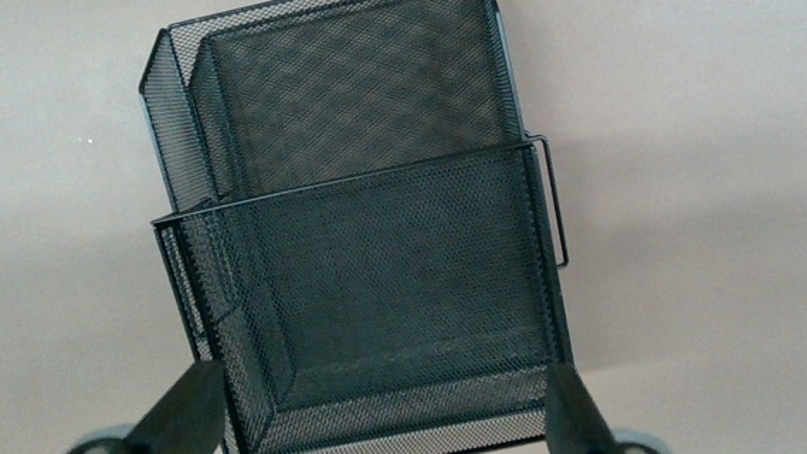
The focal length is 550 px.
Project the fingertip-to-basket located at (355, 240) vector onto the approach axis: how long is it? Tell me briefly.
33.5 centimetres or so.
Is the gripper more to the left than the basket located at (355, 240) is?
No.
